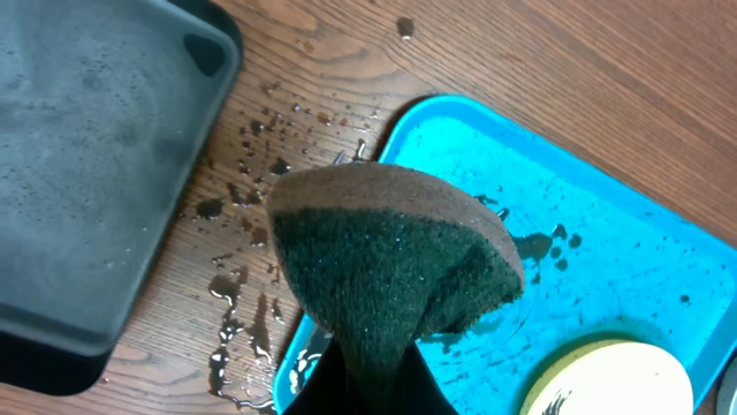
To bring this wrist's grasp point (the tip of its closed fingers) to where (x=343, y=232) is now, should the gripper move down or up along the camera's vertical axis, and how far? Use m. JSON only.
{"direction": "up", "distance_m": 0.029}

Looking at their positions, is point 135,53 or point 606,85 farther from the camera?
point 606,85

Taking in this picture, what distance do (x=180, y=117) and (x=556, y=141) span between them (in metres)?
0.291

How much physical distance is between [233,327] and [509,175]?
0.254 meters

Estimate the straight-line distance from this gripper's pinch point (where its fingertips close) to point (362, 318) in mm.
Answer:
28

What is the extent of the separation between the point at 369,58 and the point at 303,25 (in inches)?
2.00

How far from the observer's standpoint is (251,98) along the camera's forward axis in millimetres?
265

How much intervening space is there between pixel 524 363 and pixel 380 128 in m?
0.253

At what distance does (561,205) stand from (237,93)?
0.902ft

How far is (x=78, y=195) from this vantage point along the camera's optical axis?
0.829 ft

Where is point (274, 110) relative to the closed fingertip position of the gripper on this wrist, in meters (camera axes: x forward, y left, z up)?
(0.174, 0.068, 0.104)

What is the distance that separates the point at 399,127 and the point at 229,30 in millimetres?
131

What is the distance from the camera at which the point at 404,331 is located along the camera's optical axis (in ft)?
0.236

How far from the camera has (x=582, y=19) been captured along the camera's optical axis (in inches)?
11.60

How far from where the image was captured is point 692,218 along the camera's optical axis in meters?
0.351

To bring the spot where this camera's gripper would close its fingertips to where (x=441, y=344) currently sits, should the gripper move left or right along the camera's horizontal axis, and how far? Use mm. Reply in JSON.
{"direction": "right", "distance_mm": 64}

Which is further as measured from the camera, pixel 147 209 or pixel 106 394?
pixel 106 394

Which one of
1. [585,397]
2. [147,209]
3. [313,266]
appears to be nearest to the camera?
[313,266]

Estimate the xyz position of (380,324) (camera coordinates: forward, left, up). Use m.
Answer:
(0.070, -0.002, -0.022)

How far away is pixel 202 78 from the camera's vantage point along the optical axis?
25.1cm

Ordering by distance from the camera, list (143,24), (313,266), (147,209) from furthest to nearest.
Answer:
1. (147,209)
2. (143,24)
3. (313,266)

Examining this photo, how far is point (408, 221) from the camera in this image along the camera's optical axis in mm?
70

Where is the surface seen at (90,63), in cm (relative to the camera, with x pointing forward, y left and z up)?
(23.8, 18.0, 9.3)

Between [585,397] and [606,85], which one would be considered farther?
[585,397]

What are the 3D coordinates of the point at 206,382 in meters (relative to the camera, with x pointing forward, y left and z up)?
(0.301, 0.133, -0.141)

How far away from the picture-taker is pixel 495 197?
307 mm

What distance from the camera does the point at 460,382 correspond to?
33.8 centimetres
